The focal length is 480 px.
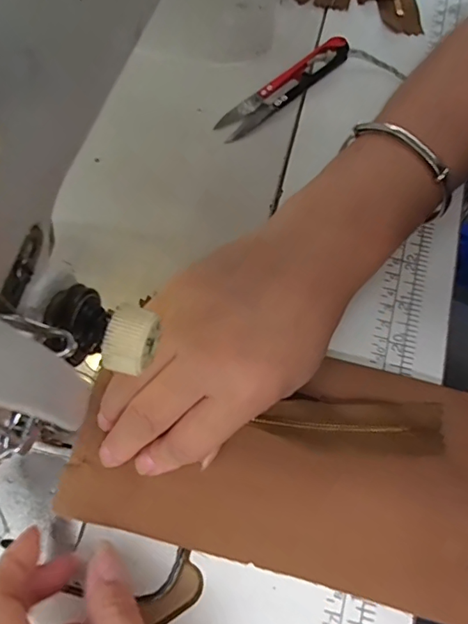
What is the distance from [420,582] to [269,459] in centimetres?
9.1

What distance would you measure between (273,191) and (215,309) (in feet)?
0.41

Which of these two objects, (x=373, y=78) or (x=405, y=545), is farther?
(x=373, y=78)

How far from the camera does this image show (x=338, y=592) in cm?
23.1

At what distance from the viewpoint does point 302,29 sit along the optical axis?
0.34 m

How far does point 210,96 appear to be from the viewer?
1.041 ft

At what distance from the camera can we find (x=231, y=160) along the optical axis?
308 millimetres

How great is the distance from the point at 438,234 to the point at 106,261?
0.20 meters

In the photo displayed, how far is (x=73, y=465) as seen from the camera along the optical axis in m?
0.25

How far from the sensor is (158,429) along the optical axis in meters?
0.21

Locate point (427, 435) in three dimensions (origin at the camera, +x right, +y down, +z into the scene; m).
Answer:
(0.101, 0.064, 0.249)

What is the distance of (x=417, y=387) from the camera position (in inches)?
10.15

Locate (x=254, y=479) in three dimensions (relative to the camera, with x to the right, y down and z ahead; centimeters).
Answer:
(1.0, 8.6, 24.6)

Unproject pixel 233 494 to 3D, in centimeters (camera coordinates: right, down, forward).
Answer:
(0.0, 9.4, 24.5)

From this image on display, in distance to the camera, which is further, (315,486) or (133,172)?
(133,172)

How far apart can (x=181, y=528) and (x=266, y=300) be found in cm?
12.6

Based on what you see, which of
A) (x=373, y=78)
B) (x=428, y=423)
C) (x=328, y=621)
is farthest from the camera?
(x=373, y=78)

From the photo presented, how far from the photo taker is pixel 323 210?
0.712 ft

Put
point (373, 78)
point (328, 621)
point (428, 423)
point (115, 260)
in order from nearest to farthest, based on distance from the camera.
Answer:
point (328, 621)
point (428, 423)
point (115, 260)
point (373, 78)

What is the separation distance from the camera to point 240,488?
24.5cm

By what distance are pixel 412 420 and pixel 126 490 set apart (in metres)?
0.15

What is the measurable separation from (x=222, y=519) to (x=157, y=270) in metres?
0.14

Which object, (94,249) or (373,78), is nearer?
(94,249)
